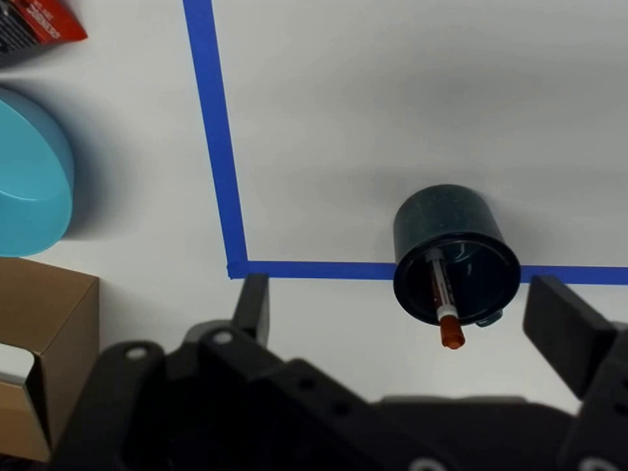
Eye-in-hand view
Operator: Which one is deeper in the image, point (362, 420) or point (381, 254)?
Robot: The more distant is point (381, 254).
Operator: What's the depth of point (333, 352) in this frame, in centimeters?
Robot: It's about 59.6 cm away.
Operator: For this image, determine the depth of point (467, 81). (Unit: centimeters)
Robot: The camera is 39.6 cm from point (467, 81).
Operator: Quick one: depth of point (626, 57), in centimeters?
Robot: Around 37.6 cm.
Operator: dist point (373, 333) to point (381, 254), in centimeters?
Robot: 11.7 cm or so.
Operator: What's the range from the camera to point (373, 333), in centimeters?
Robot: Close to 57.3 cm.
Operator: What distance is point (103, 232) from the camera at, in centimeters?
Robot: I'd estimate 52.2 cm.
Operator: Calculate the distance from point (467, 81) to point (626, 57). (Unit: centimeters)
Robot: Estimated: 11.7 cm.
